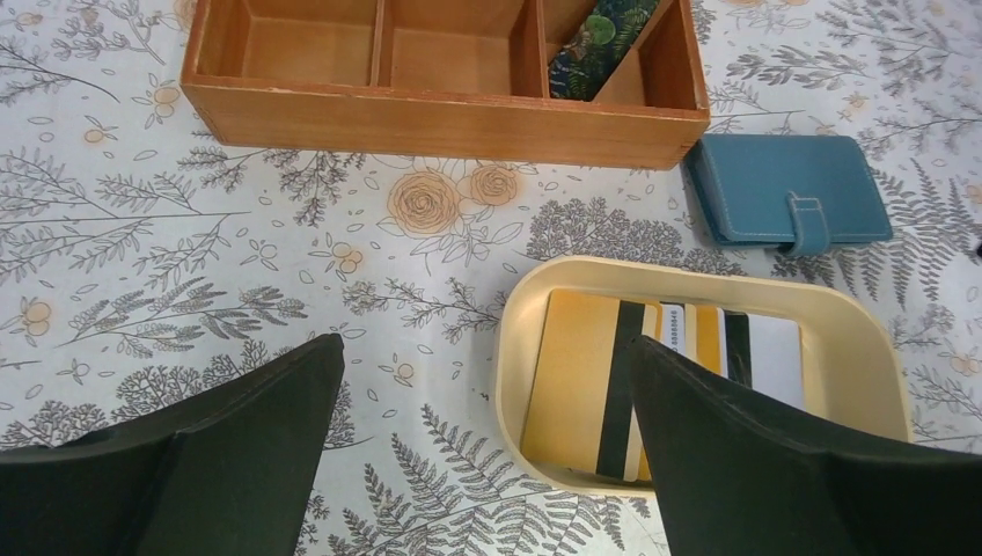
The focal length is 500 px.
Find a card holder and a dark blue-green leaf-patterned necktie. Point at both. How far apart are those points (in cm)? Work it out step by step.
Card holder: pixel (785, 185), depth ≈ 27.7 cm
Dark blue-green leaf-patterned necktie: pixel (587, 58), depth ≈ 28.5 cm
Offset in the image plane ≈ 13.3 cm
Depth offset = 28.5 − 27.7 = 0.8 cm
Distance = √(offset in the image plane² + depth offset²) = √(13.3² + 0.8²) = 13.3 cm
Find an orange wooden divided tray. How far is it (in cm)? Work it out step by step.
Location: (373, 75)
Edges: (182, 84), (704, 84)
Span in the image = 704 − 182 = 522 px
Actual span ≈ 25.7 cm
Depth = focal length × actual span ÷ span in the image = 500 × 25.7 ÷ 522 = 24.6 cm
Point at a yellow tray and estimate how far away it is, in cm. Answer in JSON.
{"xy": [854, 377], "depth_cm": 24.9}
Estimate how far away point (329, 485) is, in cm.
22.5
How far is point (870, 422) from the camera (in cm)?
24.0
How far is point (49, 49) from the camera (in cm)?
27.6
